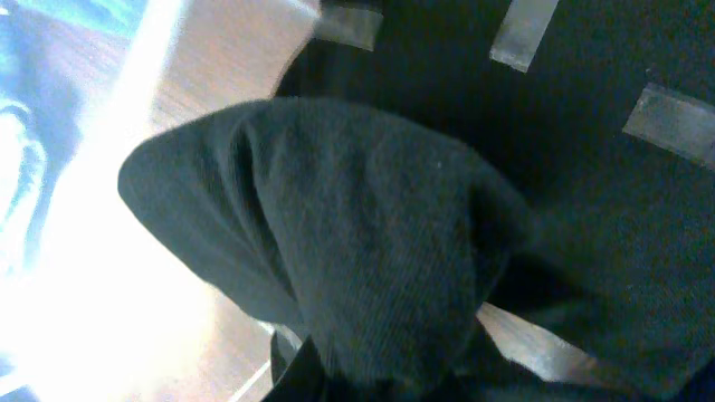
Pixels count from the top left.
In this picture, how far from the camera is the spot at pixel (368, 30)?
13 centimeters.

Estimate the distance between the camera and the black garment near (369, 233).
8 centimeters.

Am I right that the spot at pixel (107, 337) is closer to the camera than the spot at pixel (241, 181), or not? True or false?
False.

Estimate the distance between the camera and the spot at pixel (375, 360).
7 centimeters.

distance from camera to the spot at pixel (85, 381)?
31 centimeters.

Please give distance of the black garment near (369, 233) from the spot at pixel (516, 86).
7 centimeters.

